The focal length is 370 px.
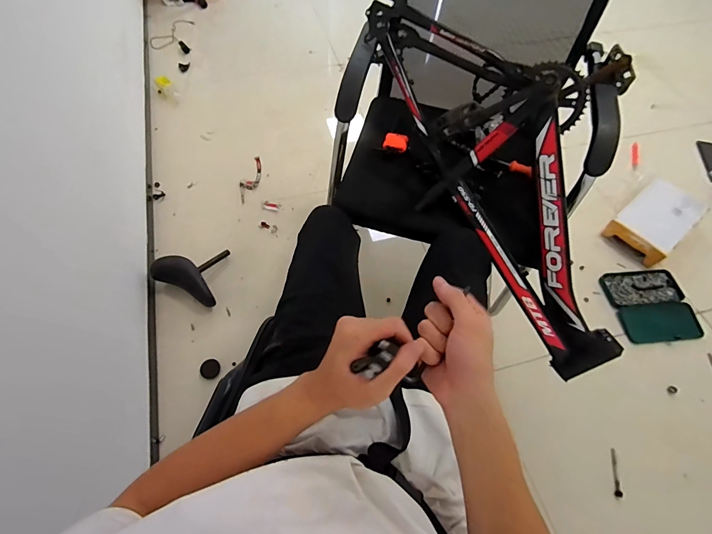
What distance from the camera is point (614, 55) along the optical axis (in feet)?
2.561

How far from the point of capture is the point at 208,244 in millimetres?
1240

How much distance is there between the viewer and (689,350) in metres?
1.186

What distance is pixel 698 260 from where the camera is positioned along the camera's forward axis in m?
1.391

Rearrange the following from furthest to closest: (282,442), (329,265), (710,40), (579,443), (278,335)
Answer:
(710,40)
(579,443)
(329,265)
(278,335)
(282,442)

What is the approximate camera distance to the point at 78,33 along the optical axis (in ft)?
3.925

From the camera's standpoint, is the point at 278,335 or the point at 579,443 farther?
the point at 579,443

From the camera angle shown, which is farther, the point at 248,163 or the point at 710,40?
the point at 710,40

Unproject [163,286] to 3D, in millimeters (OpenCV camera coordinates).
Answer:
(-626, 63, 1160)

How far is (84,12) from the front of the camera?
120.7 centimetres

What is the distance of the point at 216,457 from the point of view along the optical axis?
1.174 ft

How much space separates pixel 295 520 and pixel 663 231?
60.74 inches

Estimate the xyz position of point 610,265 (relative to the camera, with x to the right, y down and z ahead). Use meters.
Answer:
(0.855, -0.006, 1.306)

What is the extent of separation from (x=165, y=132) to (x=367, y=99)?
941 mm

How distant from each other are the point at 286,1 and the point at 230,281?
173.7cm

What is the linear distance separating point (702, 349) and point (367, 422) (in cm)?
128.1

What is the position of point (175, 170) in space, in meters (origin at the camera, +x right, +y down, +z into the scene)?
(-0.710, -0.376, 1.401)

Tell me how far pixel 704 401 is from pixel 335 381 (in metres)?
1.290

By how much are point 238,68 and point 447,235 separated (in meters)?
1.527

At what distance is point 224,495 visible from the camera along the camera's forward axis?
327mm

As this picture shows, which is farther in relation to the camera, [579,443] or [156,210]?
[156,210]

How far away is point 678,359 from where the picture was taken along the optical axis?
1173mm

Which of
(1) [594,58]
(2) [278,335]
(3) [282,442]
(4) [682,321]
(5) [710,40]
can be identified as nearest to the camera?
(3) [282,442]
